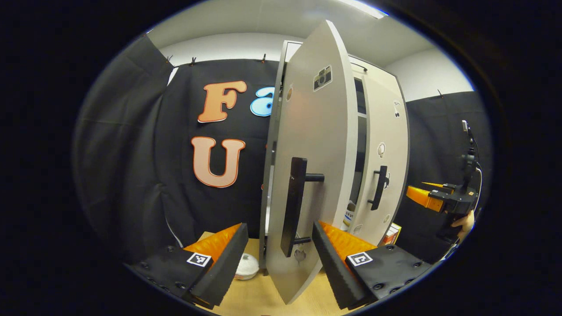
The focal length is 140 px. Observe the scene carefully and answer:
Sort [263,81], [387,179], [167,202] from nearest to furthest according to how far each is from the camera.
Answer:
[387,179]
[167,202]
[263,81]

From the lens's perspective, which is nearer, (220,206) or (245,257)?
(245,257)

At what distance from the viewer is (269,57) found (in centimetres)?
86.9

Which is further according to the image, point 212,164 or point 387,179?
point 212,164

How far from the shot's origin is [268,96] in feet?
2.768

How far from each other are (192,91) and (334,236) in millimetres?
1093

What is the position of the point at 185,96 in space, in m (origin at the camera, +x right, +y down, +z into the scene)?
(-0.659, -0.485, 0.718)

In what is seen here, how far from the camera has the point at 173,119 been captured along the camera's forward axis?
70.1 centimetres

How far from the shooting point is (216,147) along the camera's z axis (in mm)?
779

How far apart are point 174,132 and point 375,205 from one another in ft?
3.607

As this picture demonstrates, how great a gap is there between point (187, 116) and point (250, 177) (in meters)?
0.619

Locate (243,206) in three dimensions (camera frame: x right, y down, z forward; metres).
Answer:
(-0.237, 0.349, 0.827)

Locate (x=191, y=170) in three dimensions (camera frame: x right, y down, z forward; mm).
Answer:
(-565, 85, 756)

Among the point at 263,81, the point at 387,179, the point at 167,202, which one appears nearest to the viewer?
the point at 387,179

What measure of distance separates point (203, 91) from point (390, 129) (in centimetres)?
106.1

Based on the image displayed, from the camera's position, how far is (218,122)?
0.779 m

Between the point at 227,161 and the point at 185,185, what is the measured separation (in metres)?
0.352

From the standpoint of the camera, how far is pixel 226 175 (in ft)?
2.622

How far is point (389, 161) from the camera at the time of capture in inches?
14.70

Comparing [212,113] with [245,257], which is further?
[212,113]

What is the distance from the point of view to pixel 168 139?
687 mm

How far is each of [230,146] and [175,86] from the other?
0.700 metres

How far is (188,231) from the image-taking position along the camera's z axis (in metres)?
0.726
